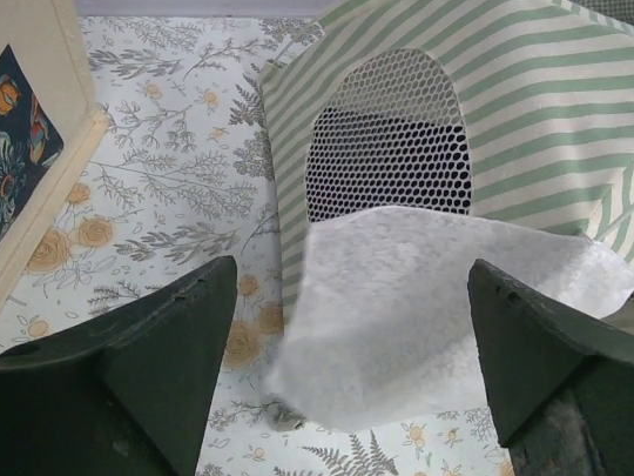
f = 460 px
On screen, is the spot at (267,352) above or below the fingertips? In the photo, the spot at (267,352) is below the fingertips.
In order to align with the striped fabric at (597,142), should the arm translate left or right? From what I can see, right.
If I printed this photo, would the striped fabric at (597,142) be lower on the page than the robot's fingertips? No.
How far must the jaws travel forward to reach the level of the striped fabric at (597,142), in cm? 11.3 cm from the fingertips.
